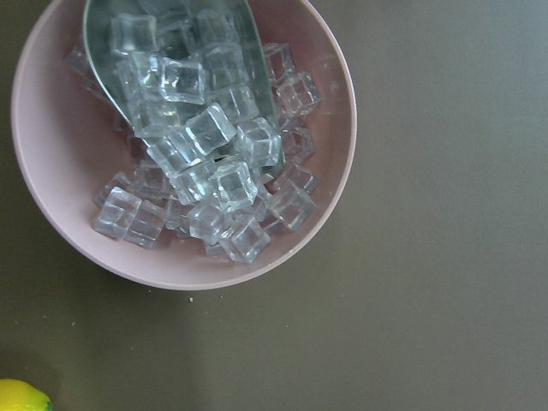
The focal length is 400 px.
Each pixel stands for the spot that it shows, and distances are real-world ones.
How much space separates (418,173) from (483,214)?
2.76 inches

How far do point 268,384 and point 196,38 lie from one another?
0.281 metres

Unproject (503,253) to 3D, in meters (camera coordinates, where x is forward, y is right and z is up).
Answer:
(0.354, 0.204, -0.044)

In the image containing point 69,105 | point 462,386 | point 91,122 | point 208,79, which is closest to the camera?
point 208,79

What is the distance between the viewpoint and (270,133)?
0.242 meters

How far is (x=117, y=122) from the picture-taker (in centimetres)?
30.1

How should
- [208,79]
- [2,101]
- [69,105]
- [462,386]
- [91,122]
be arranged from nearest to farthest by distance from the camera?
[208,79] < [69,105] < [91,122] < [2,101] < [462,386]

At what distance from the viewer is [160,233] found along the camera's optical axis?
0.935 feet

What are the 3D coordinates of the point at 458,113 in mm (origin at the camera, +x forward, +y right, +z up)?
(345, 160, 79)

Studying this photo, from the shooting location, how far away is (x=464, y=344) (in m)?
0.355

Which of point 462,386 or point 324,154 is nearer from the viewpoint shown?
point 324,154

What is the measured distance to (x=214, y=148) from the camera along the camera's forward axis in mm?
241

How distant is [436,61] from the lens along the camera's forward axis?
342 millimetres

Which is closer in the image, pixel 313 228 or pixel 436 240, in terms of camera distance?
pixel 313 228

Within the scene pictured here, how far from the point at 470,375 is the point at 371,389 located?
0.092 meters

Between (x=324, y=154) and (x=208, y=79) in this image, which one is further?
(x=324, y=154)

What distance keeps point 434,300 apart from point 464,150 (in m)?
0.136

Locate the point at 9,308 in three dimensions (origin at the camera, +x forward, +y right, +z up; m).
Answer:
(0.327, -0.220, -0.087)

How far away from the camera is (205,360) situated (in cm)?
34.1

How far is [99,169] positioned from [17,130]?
0.226ft

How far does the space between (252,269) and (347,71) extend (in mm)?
134

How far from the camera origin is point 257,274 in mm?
242

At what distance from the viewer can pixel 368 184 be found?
0.343 meters
